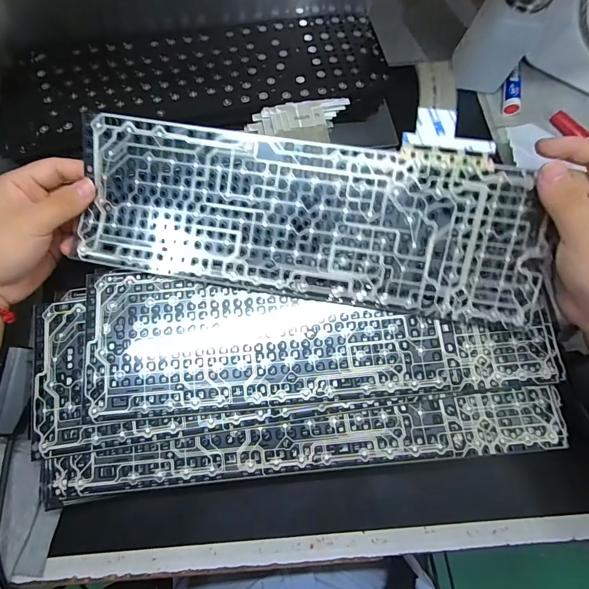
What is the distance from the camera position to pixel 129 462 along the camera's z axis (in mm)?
241

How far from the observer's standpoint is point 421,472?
304 mm

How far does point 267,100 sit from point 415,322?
0.878 ft

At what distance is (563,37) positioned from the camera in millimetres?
446

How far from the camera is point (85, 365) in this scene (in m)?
0.26

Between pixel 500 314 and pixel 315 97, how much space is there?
0.27 meters

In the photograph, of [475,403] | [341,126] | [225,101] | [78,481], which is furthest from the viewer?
[341,126]

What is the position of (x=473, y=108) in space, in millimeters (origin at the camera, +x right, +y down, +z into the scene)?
(206, -219, 459)

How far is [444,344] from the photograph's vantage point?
0.30 m

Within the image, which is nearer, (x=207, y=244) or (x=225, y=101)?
(x=207, y=244)

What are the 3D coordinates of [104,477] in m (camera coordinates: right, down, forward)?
(-0.139, 0.133, 0.235)

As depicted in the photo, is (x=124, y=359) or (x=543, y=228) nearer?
(x=124, y=359)

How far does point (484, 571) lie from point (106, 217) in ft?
4.82

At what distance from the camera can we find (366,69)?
1.325 feet

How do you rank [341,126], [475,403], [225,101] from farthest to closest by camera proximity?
1. [341,126]
2. [225,101]
3. [475,403]

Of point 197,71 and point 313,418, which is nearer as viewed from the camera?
point 313,418

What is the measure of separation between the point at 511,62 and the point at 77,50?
48.2 centimetres

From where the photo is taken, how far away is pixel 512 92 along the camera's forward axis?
17.55 inches

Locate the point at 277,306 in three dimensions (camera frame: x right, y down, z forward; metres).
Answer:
(-0.016, 0.011, 0.289)

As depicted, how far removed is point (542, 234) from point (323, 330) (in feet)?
0.58

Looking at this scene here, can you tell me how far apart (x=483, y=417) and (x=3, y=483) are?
37.2cm

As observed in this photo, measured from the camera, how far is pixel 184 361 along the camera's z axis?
0.876 ft

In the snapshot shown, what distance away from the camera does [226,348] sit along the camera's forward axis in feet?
0.90
